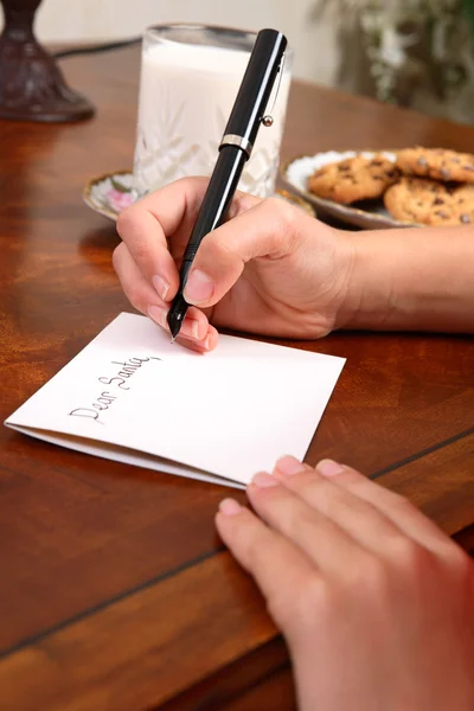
Taking depth into account, pixel (396, 585) and the black pen at (234, 153) are 25 cm apart.
Taking depth into account, the floral patterned plate at (123, 194) and the chocolate chip cookie at (353, 179) are 13 cm apart.
Taking depth into account, pixel (269, 494) and the glass of milk at (199, 107) are 28 cm apart.
Taking depth into account, pixel (98, 135) and the pen clip at (268, 116) are 28 cm apart.
